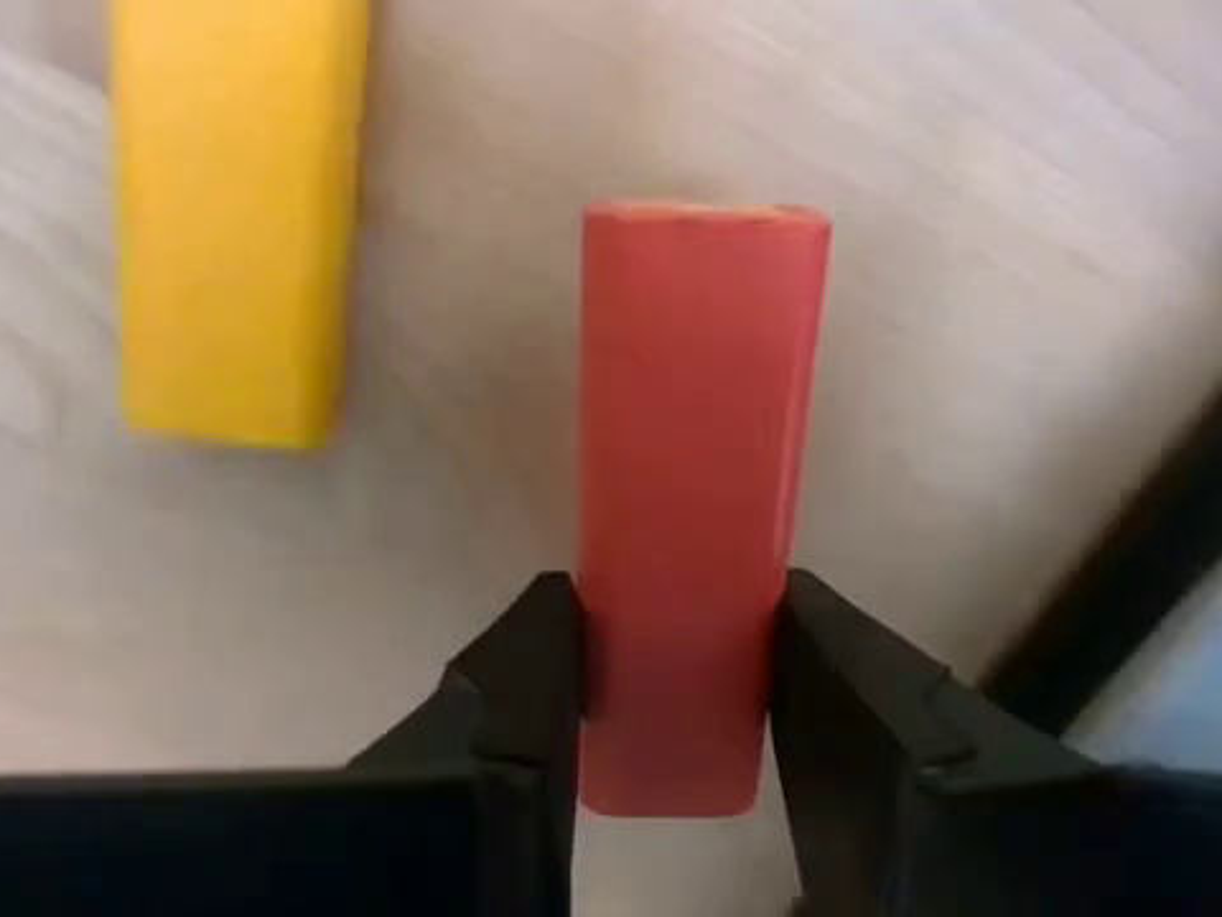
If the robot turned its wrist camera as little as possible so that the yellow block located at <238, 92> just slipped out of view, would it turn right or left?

right

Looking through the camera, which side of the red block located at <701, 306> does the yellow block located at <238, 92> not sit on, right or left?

right

